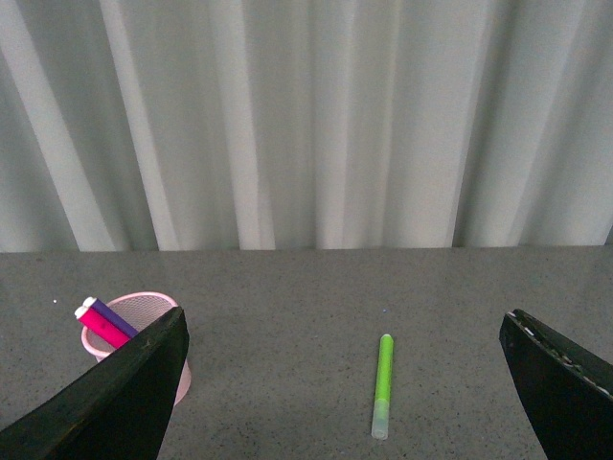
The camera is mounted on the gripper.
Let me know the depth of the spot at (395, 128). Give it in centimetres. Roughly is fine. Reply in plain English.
From the lens, the spot at (395, 128) is about 61 centimeters away.
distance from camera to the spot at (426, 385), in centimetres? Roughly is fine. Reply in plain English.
The camera sees the spot at (426, 385) at a depth of 42 centimeters.
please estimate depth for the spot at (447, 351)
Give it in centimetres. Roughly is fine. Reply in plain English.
From the lens, the spot at (447, 351) is about 46 centimeters away.
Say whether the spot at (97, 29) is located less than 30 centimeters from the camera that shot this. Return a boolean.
false
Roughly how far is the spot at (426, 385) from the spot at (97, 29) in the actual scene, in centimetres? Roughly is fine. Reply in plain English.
The distance of the spot at (426, 385) from the spot at (97, 29) is about 64 centimeters.
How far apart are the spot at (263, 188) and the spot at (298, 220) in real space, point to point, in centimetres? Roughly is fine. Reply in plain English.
Between the spot at (263, 188) and the spot at (298, 220), the distance is 11 centimeters.
